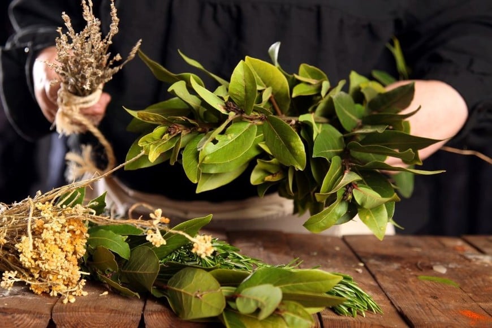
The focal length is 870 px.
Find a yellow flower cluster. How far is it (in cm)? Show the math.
Position in the image: (54, 251)
Opposite edges: (49, 293), (60, 208)
Size in the image = sqrt((60 - 49)^2 + (293 - 208)^2) = 86 px
Physical size ≈ 8.5 cm
Distance from the camera = focal length * physical size / size in the image = 870 * 8.5 / 86 = 86.0 cm
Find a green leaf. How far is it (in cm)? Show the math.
Position in the image: (292, 279)
Opposite edges: (239, 285), (339, 280)
Size in the image = sqrt((339 - 239)^2 + (285 - 280)^2) = 100 px
Physical size ≈ 9.5 cm
Distance from the camera = focal length * physical size / size in the image = 870 * 9.5 / 100 = 82.7 cm
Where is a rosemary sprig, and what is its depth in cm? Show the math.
Position in the image: (250, 263)
Opposite edges: (176, 250), (379, 307)
Size in the image = sqrt((379 - 176)^2 + (307 - 250)^2) = 211 px
Physical size ≈ 22.7 cm
Distance from the camera = focal length * physical size / size in the image = 870 * 22.7 / 211 = 93.6 cm
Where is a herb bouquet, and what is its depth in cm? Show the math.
Position in the image: (286, 136)
Opposite edges: (128, 111), (437, 172)
Size in the image = sqrt((437 - 128)^2 + (172 - 111)^2) = 315 px
Physical size ≈ 34.5 cm
Distance from the camera = focal length * physical size / size in the image = 870 * 34.5 / 315 = 95.3 cm
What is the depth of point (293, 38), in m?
1.192
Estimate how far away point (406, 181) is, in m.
1.217
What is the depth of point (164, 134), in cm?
92.8
